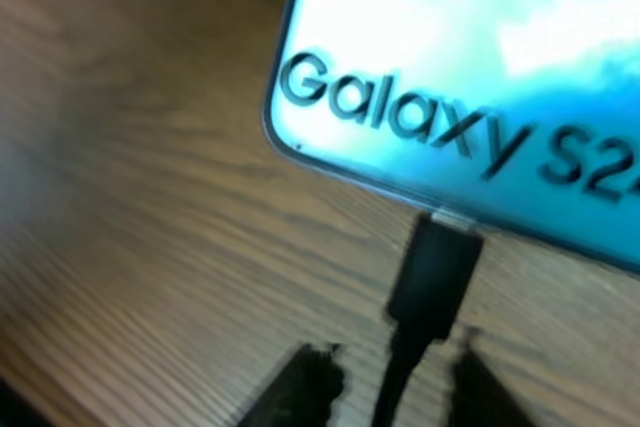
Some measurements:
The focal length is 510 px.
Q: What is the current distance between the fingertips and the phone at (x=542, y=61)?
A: It measures 0.061 m.
